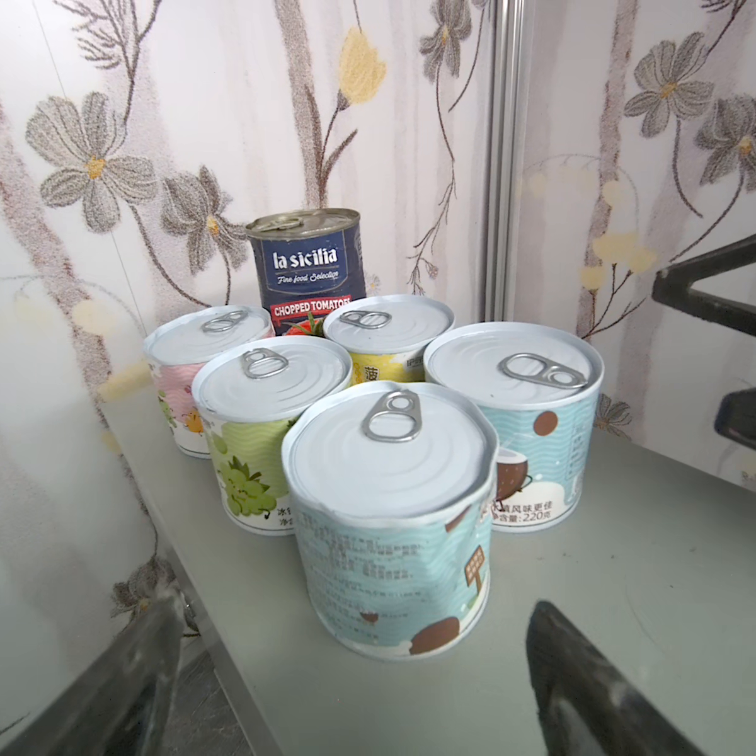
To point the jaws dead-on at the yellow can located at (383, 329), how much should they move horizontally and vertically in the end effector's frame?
Right: 0.020 m, up: 0.003 m
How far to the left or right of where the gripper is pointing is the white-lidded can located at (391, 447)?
Right: 0.015 m
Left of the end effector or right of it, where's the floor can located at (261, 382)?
Left
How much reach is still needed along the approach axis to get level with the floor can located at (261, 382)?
Around 0.113 m
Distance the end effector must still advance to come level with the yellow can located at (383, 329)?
Around 0.158 m
